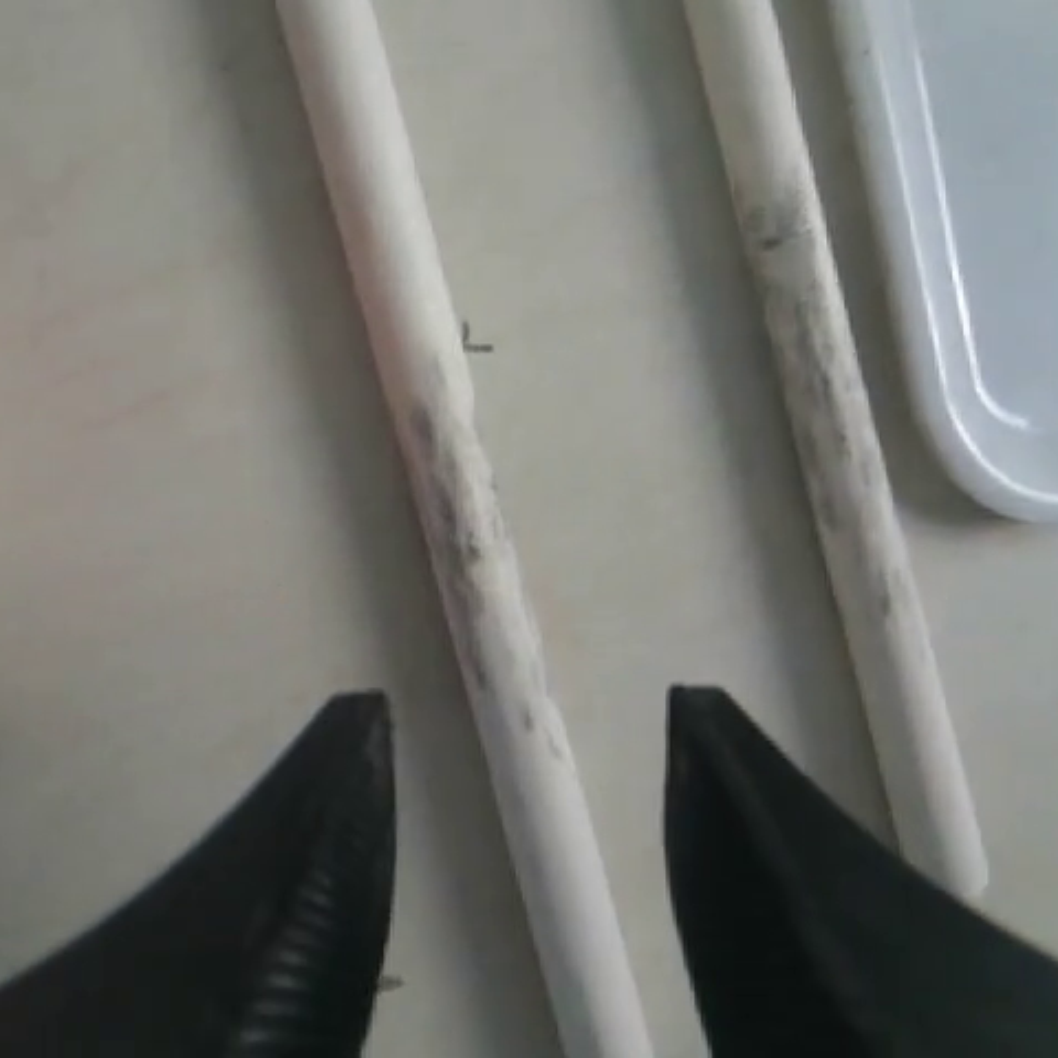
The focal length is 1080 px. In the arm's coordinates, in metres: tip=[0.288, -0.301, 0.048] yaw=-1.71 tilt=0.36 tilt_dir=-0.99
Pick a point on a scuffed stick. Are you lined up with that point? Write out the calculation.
Scuffed stick: pixel (333, 34)
Spot straight below the gripper: (426, 628)
Error right in the image ≈ -0.012 m
Error up in the image ≈ 0.093 m
Image right, in the arm's axes = (cos(yaw), sin(yaw)) = (cos(-1.71), sin(-1.71)) = (-0.139, -0.990)
Image up, in the arm's axes = (-sin(yaw), cos(yaw)) = (0.990, -0.139)
Move = error right × image right + error up × image up = -0.012 × (-0.139, -0.990) + 0.093 × (0.990, -0.139) = (0.094, -0.001) m
New position = tip + move = (0.288, -0.301) + (0.094, -0.001) = (0.382, -0.302) m
Length of the move = √(0.094² + (-0.001)²) = 0.094 m
Lined up (within 0.02 m)? 0.094 ≥ 0.02, so no
